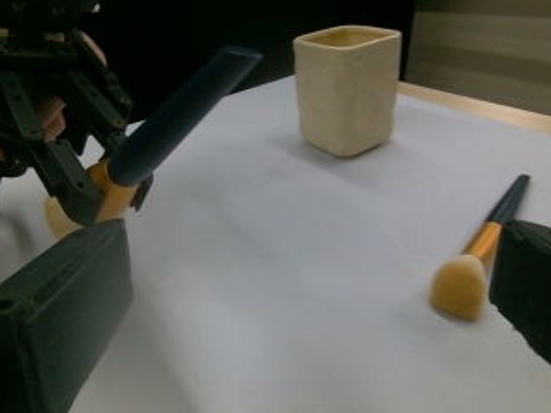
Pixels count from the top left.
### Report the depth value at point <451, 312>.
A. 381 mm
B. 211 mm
B. 211 mm

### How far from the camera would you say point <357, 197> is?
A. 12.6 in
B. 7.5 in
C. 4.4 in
A. 12.6 in

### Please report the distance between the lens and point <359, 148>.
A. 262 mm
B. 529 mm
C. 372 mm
C. 372 mm

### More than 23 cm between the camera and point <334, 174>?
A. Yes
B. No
A. Yes

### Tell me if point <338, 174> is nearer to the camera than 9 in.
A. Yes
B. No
B. No

